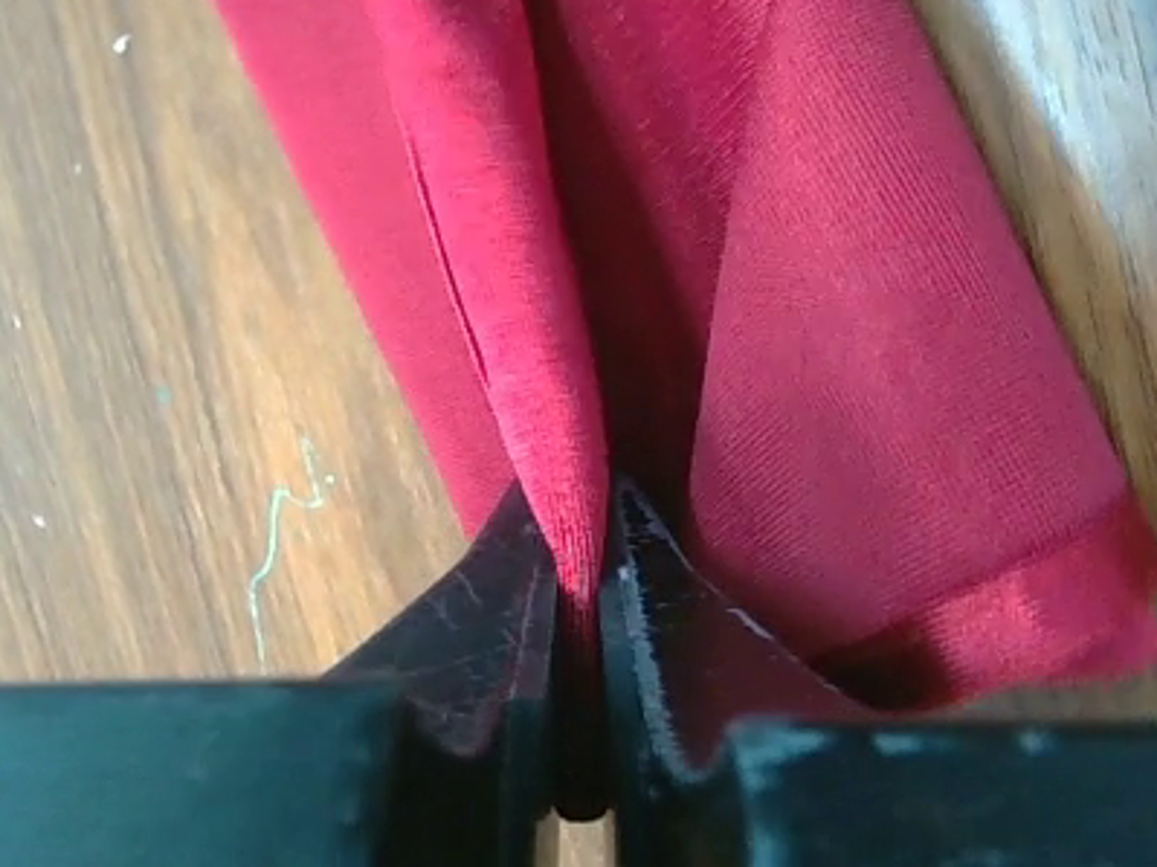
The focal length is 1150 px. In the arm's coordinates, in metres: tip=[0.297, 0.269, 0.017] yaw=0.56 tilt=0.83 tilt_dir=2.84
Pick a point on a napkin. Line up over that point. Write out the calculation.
Napkin: pixel (801, 224)
Where the gripper would land: (613, 476)
Offset right in the image ≈ 0.030 m
Offset up in the image ≈ 0.039 m
Image right, in the arm's axes = (cos(yaw), sin(yaw)) = (cos(0.56), sin(0.56)) = (0.847, 0.531)
Image up, in the arm's axes = (-sin(yaw), cos(yaw)) = (-0.531, 0.847)
Move = offset right × image right + offset up × image up = 0.030 × (0.847, 0.531) + 0.039 × (-0.531, 0.847) = (0.005, 0.049) m
Goal = tip + move = (0.297, 0.269) + (0.005, 0.049) = (0.302, 0.318) m
Distance to move = √(0.005² + 0.049²) = 0.049 m
Lined up before the move (within 0.02 m)? 0.049 ≥ 0.02, so no
